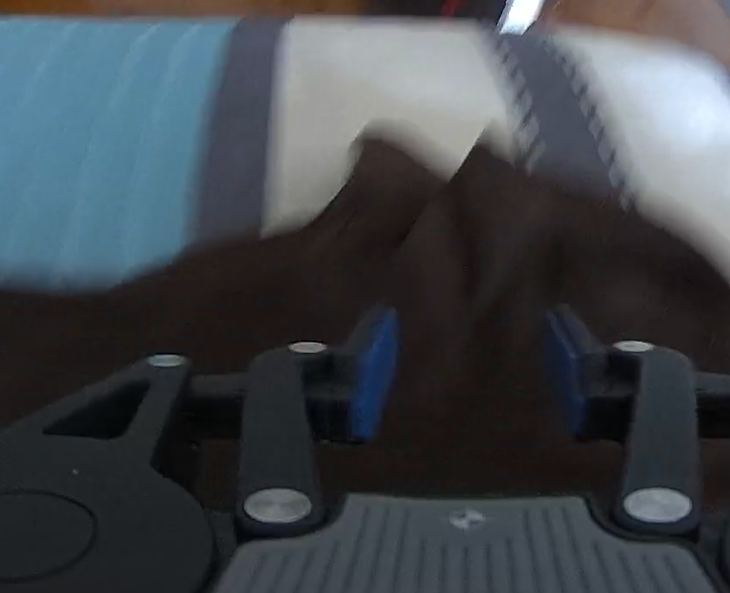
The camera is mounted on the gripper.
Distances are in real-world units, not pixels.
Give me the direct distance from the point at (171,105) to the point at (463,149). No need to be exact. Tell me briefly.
Looks like 14 cm.
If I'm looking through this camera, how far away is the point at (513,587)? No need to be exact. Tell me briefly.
Its depth is about 6 cm.
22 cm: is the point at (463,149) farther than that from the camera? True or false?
True.
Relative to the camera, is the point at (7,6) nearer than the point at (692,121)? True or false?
False.
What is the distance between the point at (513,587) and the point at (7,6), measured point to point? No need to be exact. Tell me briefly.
Best guess: 125 cm.
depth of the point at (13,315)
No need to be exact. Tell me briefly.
Somewhere near 20 cm.
